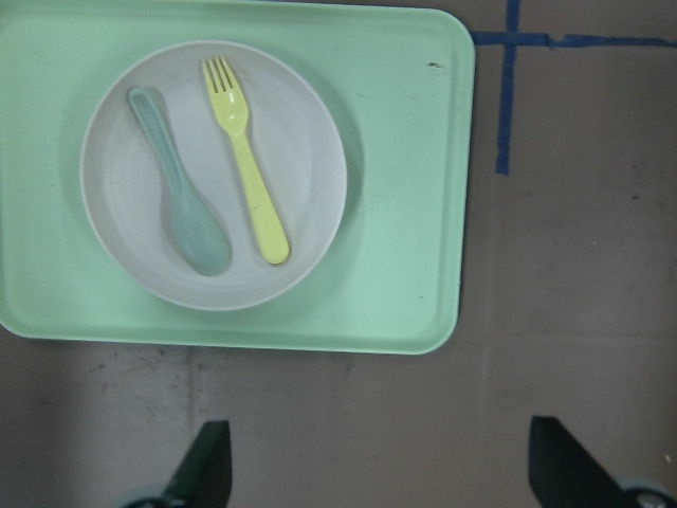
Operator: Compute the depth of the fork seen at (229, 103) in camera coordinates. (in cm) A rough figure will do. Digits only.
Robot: 37
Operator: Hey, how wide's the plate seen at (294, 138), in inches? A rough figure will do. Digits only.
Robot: 8
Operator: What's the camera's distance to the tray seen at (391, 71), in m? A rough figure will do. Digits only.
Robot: 0.38
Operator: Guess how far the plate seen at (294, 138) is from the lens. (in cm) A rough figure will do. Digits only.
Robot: 38
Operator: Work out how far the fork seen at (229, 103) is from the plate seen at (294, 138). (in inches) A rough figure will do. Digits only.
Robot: 2
